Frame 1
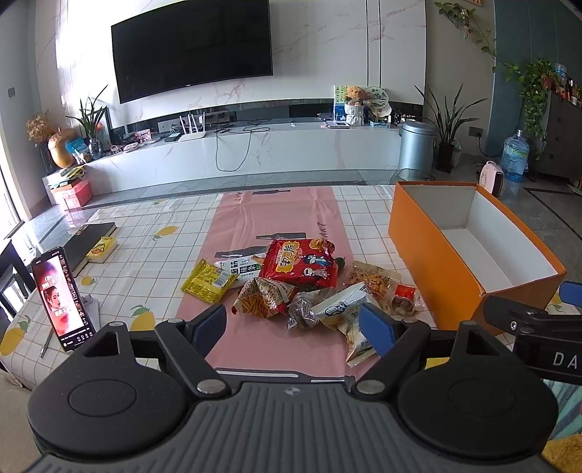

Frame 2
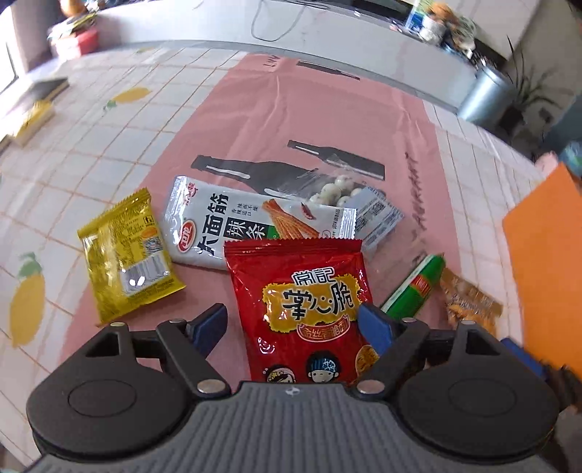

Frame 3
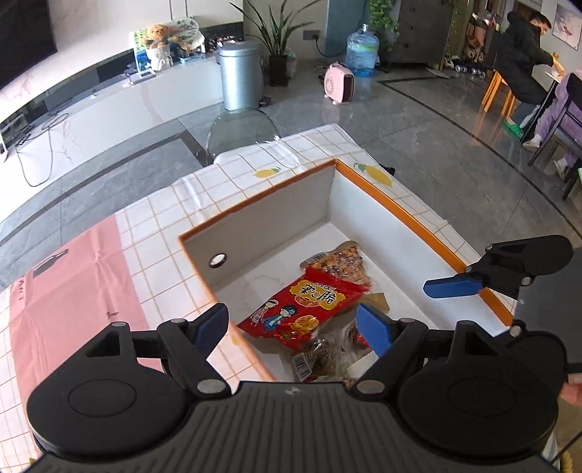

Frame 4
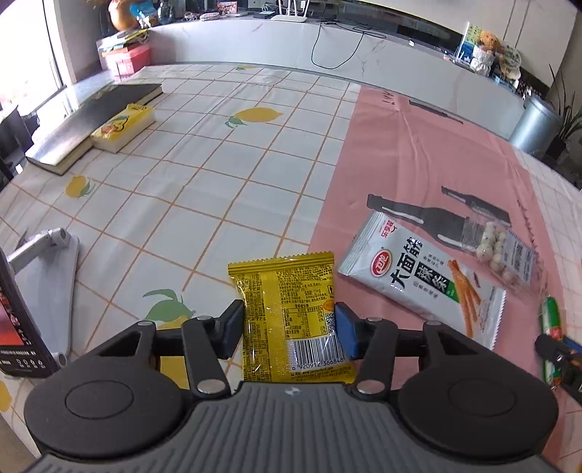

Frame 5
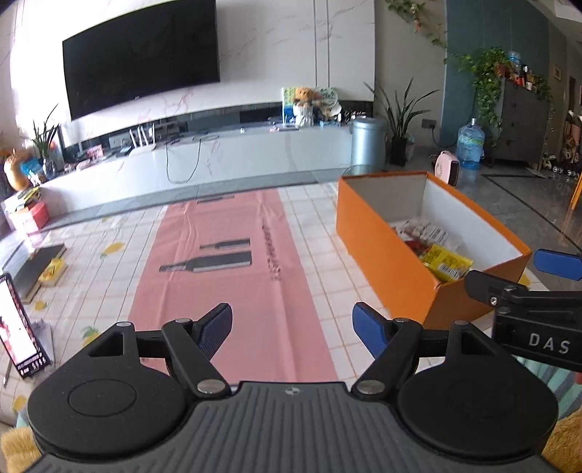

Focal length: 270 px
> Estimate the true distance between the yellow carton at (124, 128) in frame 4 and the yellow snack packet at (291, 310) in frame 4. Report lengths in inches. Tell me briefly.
Close to 10.6 inches.
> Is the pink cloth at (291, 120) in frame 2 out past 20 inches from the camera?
no
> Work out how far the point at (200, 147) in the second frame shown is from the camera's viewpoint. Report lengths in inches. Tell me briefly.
Close to 8.9 inches.
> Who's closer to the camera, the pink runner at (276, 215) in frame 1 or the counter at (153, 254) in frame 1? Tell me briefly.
The counter is closer.
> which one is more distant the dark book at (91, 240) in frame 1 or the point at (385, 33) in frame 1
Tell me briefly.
The point at (385, 33) in frame 1, I'd say.
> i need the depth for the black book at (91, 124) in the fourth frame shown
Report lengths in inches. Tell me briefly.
It's about 10.2 inches away.
